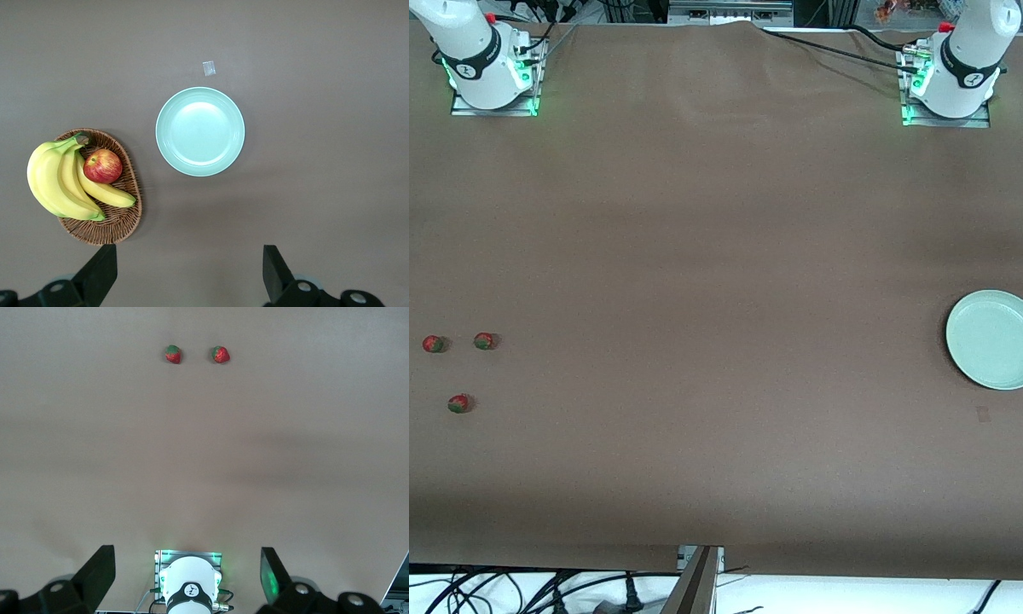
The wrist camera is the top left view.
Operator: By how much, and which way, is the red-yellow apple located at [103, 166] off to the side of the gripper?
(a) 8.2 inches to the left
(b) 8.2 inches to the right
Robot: a
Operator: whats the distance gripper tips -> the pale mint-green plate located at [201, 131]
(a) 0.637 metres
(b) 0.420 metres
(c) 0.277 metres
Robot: b
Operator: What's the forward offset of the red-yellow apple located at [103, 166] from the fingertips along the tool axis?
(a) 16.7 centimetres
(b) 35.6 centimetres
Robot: b
